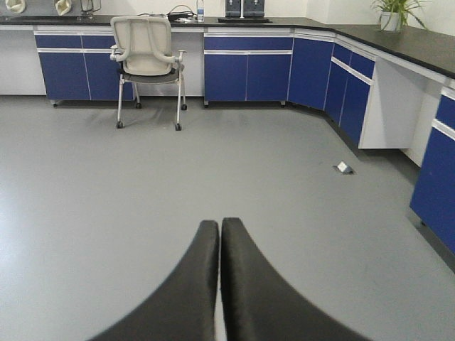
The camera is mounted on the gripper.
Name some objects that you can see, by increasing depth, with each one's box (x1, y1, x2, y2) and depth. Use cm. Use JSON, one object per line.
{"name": "blue cabinet", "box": [410, 90, 455, 254], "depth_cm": 154.1}
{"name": "blue cabinet", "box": [325, 44, 375, 146], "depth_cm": 247.1}
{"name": "white rolling chair", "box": [110, 16, 187, 131], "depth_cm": 257.5}
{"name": "blue cabinet", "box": [288, 38, 333, 109], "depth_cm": 298.9}
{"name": "blue cabinet", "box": [35, 31, 134, 101], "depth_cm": 308.0}
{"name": "black cable", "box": [167, 4, 196, 21], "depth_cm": 312.5}
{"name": "blue cabinet", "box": [204, 33, 292, 104], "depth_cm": 313.2}

